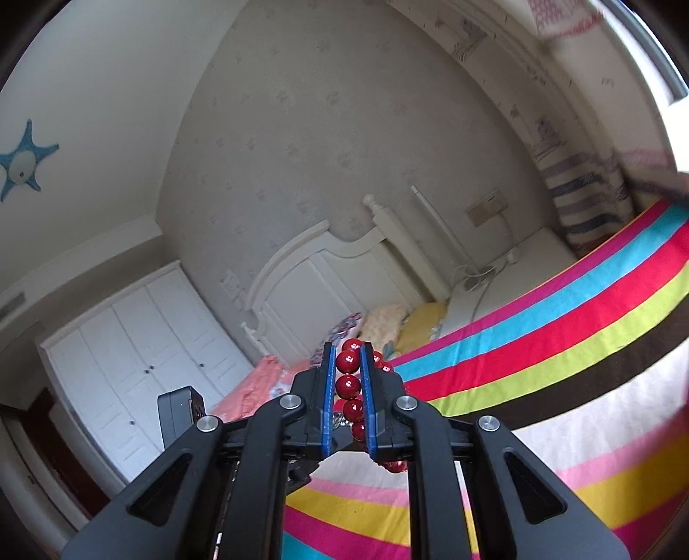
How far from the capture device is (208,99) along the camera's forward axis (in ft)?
4.253

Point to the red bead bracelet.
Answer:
(349, 386)

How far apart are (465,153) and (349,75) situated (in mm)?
610

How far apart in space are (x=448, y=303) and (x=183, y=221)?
2.134 meters

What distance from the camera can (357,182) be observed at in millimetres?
1128

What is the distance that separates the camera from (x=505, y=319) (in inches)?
14.48

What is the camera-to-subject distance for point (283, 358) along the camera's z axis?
1916 mm

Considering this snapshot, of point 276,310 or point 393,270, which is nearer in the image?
point 393,270

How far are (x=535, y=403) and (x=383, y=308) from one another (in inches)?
41.11

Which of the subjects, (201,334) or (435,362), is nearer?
(435,362)

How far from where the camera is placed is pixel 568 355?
208 millimetres

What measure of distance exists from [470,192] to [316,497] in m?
1.063

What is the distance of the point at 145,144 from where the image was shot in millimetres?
1421

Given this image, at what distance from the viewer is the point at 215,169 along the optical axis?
1.512 metres

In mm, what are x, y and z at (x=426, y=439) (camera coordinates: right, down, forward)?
(22, 41, 61)

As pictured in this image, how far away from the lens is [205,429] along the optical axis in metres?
0.063

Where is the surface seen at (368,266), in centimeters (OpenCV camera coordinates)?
(10.5, -9.3, 124.5)

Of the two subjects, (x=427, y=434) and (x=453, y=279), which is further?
(x=453, y=279)
